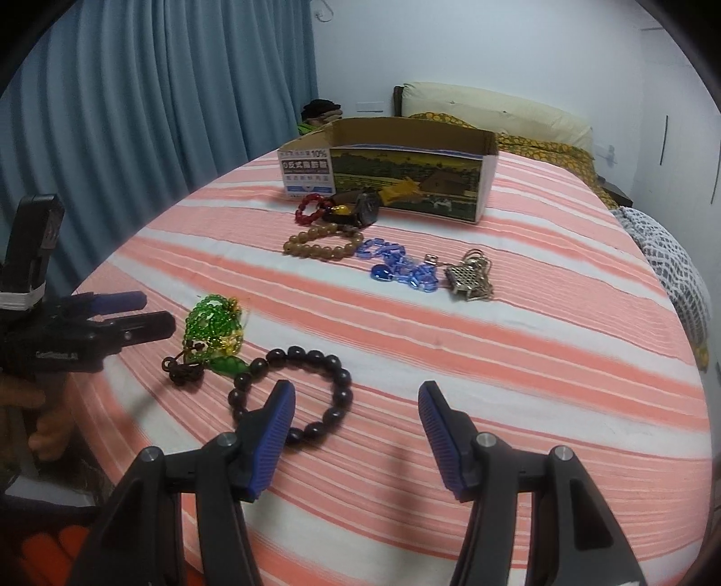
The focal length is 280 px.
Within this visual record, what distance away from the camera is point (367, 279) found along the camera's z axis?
0.24 m

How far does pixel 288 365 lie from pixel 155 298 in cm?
19.5

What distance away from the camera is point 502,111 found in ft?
4.96

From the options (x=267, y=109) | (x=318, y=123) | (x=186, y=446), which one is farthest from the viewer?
(x=318, y=123)

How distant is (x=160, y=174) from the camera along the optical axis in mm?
1029

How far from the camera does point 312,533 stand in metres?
0.10

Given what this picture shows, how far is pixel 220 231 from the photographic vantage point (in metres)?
0.34

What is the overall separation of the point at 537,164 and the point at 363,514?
0.80m

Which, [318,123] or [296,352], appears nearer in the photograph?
[296,352]

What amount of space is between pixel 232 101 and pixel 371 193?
1.73m

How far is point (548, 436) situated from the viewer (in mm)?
125

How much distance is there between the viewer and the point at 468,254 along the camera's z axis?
9.54 inches

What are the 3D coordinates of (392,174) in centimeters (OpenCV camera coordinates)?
(4.5, -16.2, 29.8)

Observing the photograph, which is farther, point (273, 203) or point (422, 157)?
point (273, 203)

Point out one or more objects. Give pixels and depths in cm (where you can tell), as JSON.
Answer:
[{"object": "black bead bracelet", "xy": [311, 392]}, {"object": "open cardboard box", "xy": [406, 167], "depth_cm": 28.4}, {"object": "tan bracelet", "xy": [322, 244]}]

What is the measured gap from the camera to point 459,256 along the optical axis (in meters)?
0.26

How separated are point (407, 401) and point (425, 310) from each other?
0.08 meters

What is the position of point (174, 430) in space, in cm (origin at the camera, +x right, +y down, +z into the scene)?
(-12.1, 8.0, 14.5)
